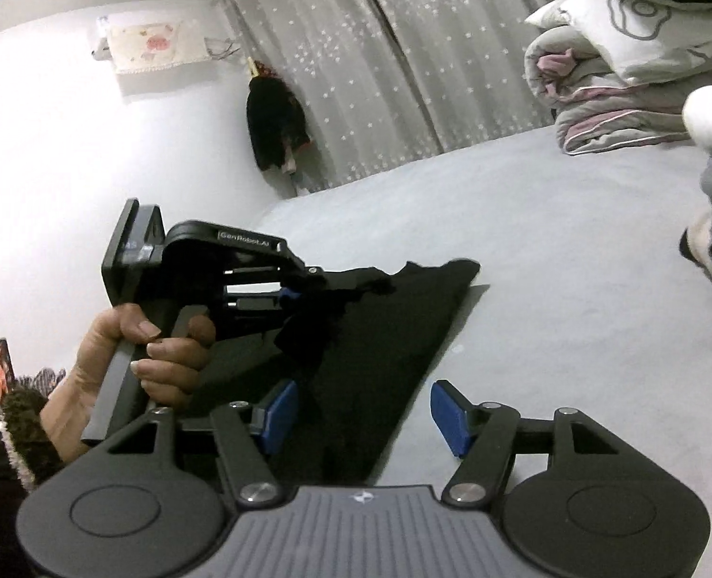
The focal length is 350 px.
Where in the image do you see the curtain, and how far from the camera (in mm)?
[384,70], 2084 mm

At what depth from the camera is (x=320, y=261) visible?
0.562 m

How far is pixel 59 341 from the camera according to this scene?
4.437 ft

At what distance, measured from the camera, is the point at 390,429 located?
183 millimetres

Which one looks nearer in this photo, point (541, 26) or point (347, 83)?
point (541, 26)

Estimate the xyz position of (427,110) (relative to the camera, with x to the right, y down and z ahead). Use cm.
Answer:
(46.9, -118.6, 209.8)

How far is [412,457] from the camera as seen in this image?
0.532 feet

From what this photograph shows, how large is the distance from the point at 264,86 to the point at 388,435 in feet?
9.396

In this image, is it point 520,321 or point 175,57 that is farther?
point 175,57

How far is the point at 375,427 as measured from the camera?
185mm

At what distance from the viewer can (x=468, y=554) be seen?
0.125ft

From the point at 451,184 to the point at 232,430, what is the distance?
0.701 m

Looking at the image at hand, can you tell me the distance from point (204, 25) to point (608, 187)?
10.269 feet

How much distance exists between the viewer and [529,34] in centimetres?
151.7

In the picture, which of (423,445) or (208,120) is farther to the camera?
(208,120)

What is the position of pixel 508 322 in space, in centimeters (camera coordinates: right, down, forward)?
(10.4, 2.2, 22.6)

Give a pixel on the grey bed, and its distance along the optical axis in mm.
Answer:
[551, 284], 241 mm

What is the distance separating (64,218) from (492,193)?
2.059 meters

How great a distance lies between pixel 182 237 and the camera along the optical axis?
209 millimetres
